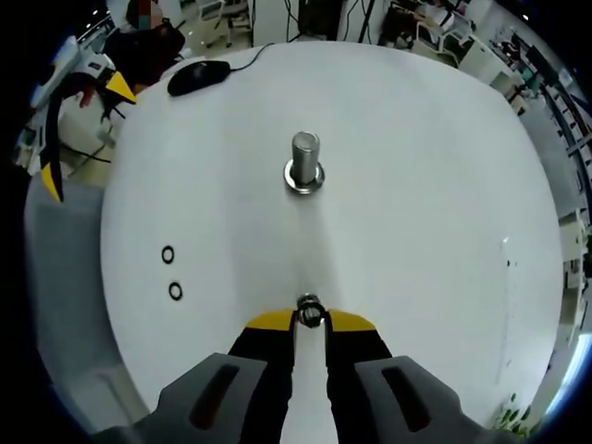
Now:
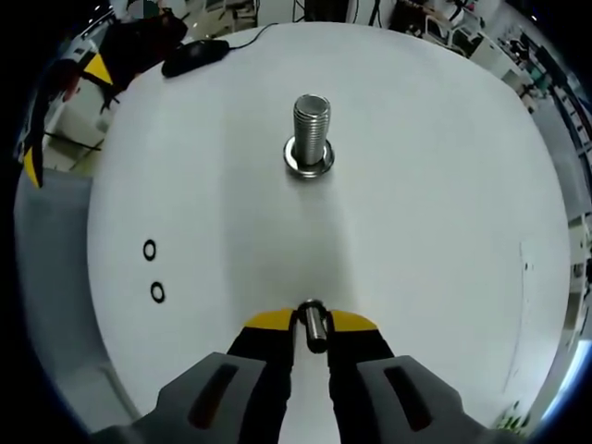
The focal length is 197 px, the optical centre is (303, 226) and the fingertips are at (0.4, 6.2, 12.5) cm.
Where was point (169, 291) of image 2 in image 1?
[186, 290]
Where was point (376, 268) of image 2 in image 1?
[363, 271]
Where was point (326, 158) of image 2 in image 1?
[319, 177]
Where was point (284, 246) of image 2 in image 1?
[285, 252]
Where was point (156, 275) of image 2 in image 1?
[174, 276]
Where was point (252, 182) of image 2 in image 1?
[257, 198]
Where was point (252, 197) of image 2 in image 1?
[258, 210]
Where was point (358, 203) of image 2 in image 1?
[346, 214]
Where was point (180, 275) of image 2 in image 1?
[196, 276]
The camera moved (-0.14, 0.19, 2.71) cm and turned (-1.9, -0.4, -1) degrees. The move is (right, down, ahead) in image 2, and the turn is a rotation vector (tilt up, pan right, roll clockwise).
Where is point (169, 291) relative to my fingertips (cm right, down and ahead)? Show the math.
Match in image 1: (186, 290)
Lens distortion: too large to triangulate
Depth ≈ 13.0 cm
Right of the camera ≈ -11.2 cm
Down from the camera ≈ 5.5 cm
Offset = (right, down, depth) - fingertips = (-11.2, 5.5, 13.0) - (0.4, 6.2, 12.5) = (-11.6, -0.7, 0.5) cm
If I closed now, would that point be between the fingertips? no
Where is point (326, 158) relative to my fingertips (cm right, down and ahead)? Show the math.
Match in image 1: (319, 177)
Lens distortion: too large to triangulate
Depth ≈ 13.2 cm
Right of the camera ≈ 1.7 cm
Down from the camera ≈ -4.7 cm
Offset = (right, down, depth) - fingertips = (1.7, -4.7, 13.2) - (0.4, 6.2, 12.5) = (1.3, -10.9, 0.7) cm
If I closed now, would that point be between the fingertips? no
